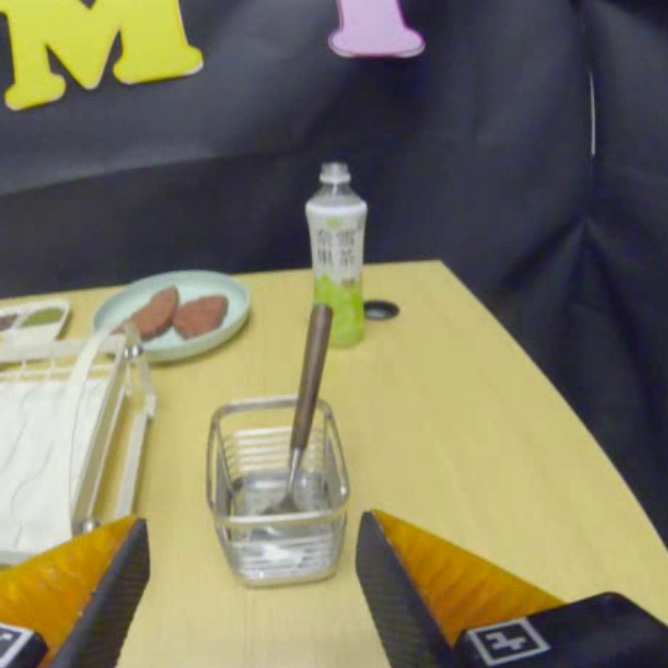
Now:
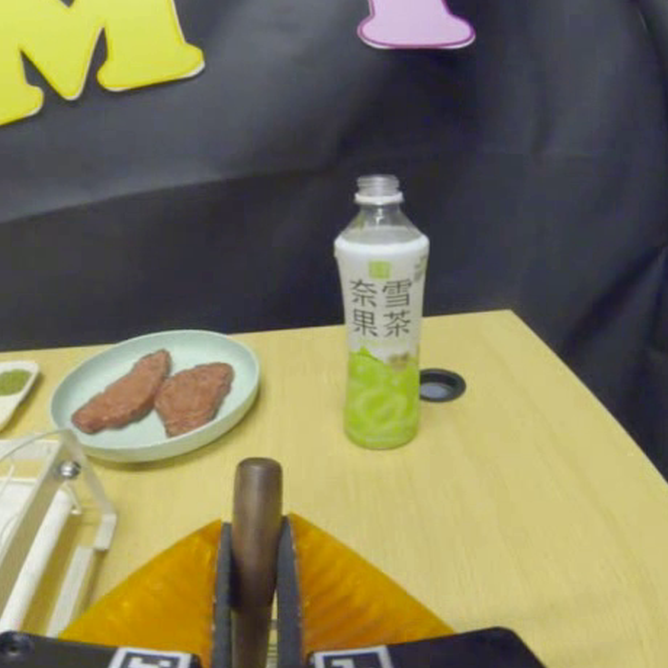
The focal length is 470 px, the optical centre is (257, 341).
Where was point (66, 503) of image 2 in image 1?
[127, 384]
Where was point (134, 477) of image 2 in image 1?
[163, 371]
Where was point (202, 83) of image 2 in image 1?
[200, 79]
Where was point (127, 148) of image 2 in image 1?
[137, 131]
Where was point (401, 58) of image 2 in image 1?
[362, 63]
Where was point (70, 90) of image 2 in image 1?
[89, 81]
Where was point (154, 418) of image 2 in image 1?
[173, 333]
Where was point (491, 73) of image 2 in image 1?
[438, 73]
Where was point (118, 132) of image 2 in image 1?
[128, 117]
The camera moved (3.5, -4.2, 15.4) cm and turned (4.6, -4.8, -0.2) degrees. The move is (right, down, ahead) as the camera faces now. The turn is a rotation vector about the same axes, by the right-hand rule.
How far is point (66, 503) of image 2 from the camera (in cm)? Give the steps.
In image 1: (127, 384)
Lens distortion: too large to triangulate
Depth by eye ≈ 29.3 cm
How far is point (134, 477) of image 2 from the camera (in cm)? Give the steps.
In image 1: (163, 371)
Lens distortion: too large to triangulate
Depth by eye ≈ 33.2 cm
